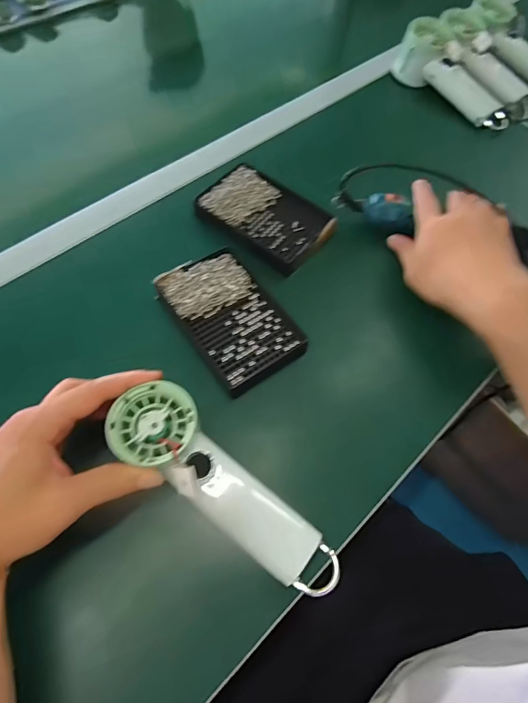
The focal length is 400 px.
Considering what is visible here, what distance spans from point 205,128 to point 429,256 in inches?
49.67

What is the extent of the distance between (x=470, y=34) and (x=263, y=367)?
608mm

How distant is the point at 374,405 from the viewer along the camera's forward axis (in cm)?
55.6

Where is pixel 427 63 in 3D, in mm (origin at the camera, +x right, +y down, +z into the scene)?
(237, -418, 582)

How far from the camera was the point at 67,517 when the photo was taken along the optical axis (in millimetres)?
255

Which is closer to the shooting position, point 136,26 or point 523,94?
point 523,94

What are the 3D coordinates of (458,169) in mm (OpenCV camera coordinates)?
(307, -287, 632)

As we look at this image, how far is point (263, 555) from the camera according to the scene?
275 mm

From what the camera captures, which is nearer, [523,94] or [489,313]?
[489,313]

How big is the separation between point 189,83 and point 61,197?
1.909 feet

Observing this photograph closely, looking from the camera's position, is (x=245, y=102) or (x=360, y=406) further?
(x=245, y=102)

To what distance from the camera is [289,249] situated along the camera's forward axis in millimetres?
433

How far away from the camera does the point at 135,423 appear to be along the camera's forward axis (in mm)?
300

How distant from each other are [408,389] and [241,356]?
26.5cm

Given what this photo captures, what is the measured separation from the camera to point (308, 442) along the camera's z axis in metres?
0.588

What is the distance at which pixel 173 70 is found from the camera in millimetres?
1285

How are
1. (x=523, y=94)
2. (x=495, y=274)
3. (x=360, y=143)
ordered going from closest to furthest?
(x=495, y=274)
(x=523, y=94)
(x=360, y=143)

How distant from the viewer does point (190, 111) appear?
135.6 centimetres

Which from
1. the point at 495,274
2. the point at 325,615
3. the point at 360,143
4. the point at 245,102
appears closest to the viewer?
the point at 495,274

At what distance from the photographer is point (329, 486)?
571 mm

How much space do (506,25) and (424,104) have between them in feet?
0.567

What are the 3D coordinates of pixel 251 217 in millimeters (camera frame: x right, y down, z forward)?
(-14, -151, 450)

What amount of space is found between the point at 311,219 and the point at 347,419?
282 millimetres
